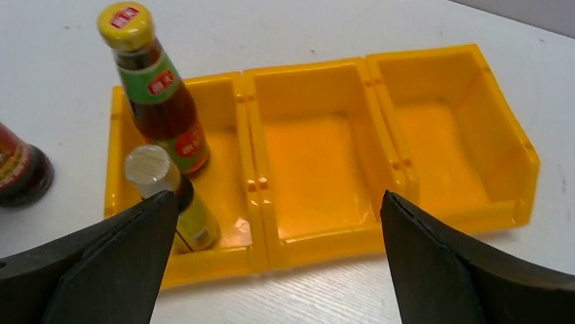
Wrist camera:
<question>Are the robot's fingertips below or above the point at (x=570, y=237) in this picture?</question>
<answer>Above.</answer>
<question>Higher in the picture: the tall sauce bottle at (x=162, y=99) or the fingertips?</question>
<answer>The tall sauce bottle at (x=162, y=99).</answer>
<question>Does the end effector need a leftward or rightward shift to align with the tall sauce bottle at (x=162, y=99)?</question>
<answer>Left.</answer>
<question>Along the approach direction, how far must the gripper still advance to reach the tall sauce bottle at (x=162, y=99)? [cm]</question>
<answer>13.0 cm.</answer>
